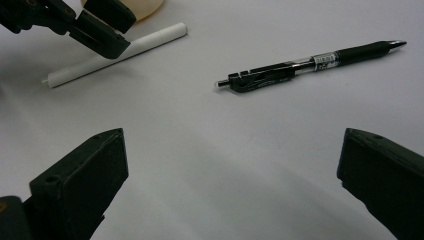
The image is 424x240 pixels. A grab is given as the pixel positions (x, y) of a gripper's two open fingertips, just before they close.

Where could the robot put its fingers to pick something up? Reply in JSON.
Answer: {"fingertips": [[300, 55], [318, 81]]}

